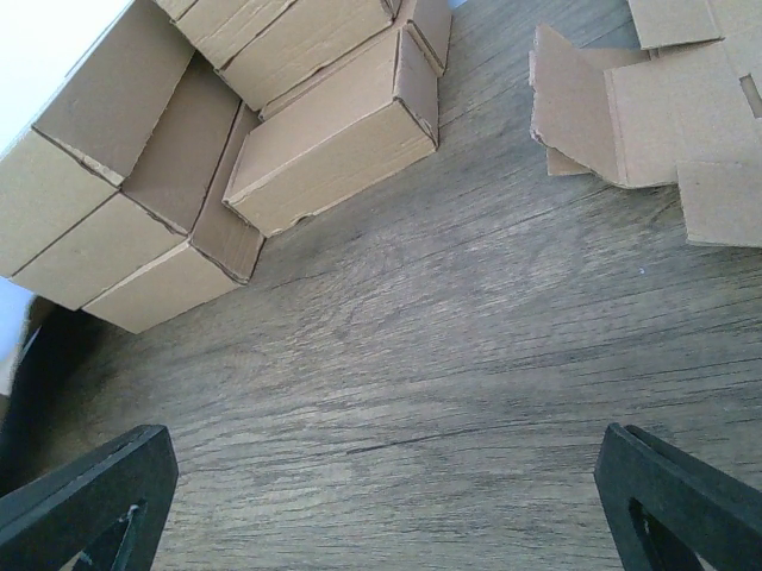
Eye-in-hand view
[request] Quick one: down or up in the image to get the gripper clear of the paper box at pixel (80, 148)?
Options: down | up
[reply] down
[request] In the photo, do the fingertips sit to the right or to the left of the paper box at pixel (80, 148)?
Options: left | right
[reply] right
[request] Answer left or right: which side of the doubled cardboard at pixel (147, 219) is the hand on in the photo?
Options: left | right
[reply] right
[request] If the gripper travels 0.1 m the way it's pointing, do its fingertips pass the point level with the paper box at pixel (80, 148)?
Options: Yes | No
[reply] No
